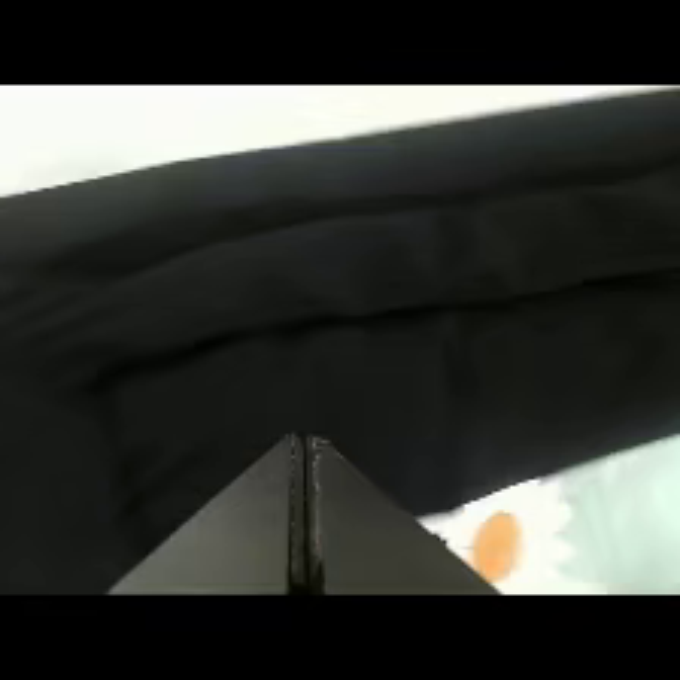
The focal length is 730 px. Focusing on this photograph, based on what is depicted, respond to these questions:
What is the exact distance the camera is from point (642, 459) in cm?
45.6

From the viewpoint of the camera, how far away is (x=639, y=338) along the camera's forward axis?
0.41 m

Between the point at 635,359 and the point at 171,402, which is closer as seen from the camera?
the point at 171,402

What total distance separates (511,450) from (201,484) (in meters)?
0.17

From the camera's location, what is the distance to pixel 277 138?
12.38 inches

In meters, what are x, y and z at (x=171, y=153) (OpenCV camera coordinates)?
(-0.057, -0.079, 0.289)

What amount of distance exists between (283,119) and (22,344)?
145mm

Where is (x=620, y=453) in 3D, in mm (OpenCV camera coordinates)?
(185, 62, 444)

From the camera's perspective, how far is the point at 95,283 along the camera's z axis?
0.900 ft

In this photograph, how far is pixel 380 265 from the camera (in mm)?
338

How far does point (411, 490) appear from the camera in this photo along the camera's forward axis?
354mm

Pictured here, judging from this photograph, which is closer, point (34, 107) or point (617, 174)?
point (34, 107)

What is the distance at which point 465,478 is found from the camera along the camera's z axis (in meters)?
0.37

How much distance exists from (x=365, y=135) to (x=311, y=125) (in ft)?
0.10

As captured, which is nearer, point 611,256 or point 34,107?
point 34,107

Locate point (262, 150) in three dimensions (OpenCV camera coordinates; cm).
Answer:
(-2.3, -8.6, 31.0)

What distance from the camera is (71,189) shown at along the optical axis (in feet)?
0.88

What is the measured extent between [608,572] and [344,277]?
0.849 feet

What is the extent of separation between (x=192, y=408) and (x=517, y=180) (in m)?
0.21

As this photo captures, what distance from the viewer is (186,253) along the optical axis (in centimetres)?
29.4

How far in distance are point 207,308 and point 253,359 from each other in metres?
0.03
